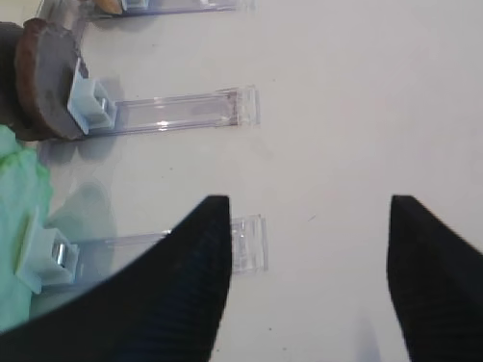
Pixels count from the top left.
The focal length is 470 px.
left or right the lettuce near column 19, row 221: left
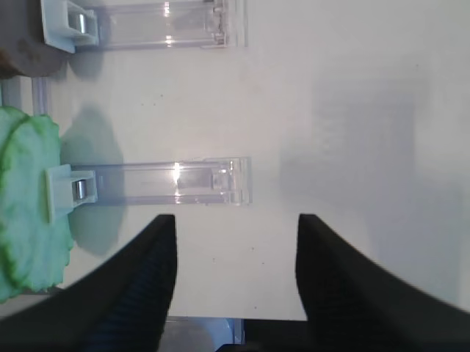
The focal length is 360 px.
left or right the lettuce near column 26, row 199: left
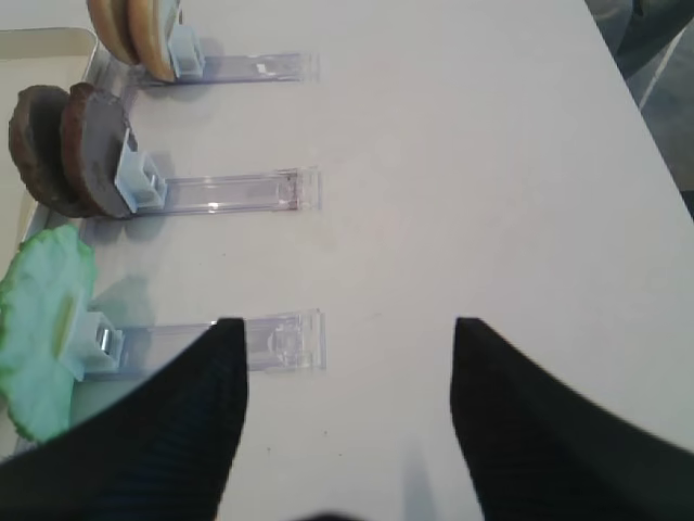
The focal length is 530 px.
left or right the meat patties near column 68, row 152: left
